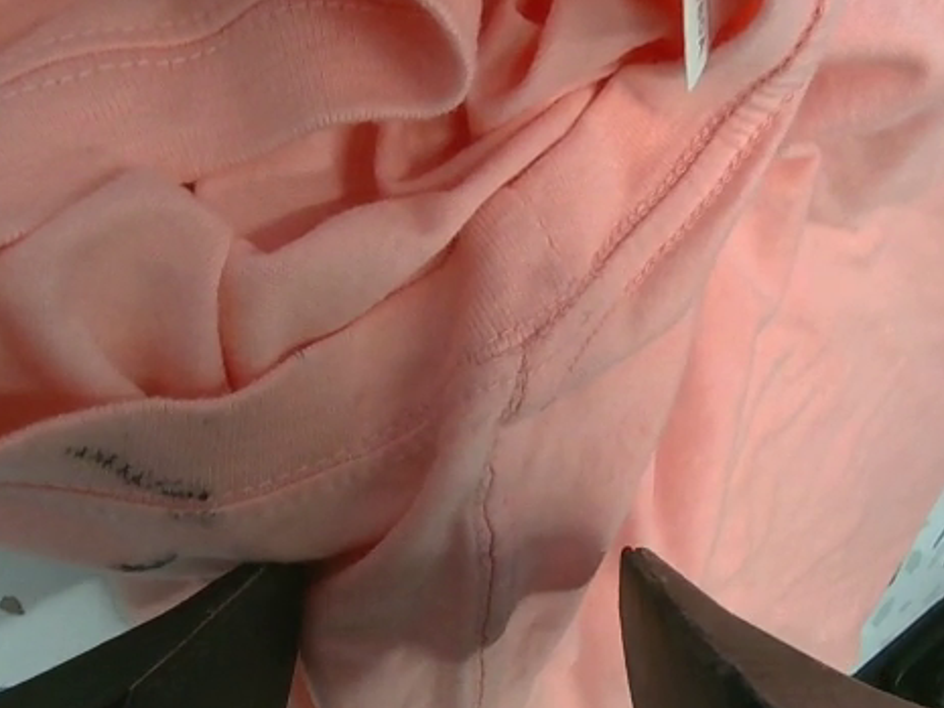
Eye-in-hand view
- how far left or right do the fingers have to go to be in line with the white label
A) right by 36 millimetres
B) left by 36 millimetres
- A)
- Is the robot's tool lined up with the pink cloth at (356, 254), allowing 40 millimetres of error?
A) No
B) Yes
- A)
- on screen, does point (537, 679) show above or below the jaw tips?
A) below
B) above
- A)
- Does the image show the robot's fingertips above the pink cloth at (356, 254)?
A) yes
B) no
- B)
